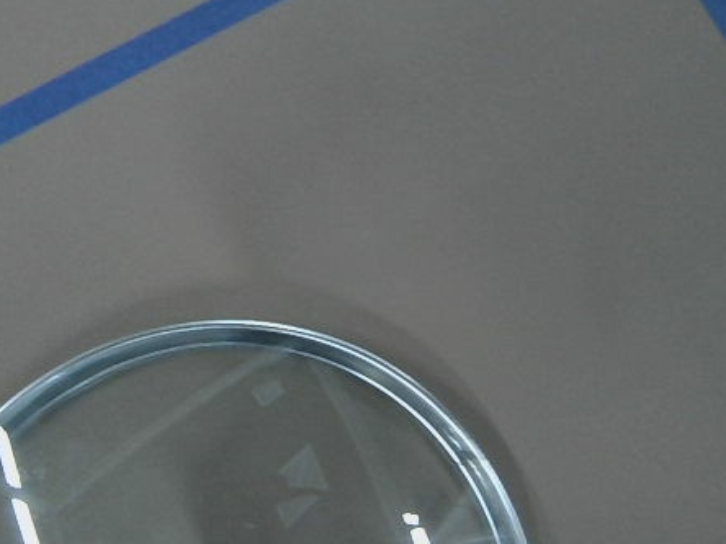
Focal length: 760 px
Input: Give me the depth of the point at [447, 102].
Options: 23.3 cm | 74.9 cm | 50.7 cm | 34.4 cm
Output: 23.3 cm
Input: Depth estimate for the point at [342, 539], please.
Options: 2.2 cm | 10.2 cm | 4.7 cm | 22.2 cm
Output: 22.2 cm
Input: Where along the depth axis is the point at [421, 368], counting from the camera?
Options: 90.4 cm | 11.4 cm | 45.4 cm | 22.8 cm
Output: 22.8 cm
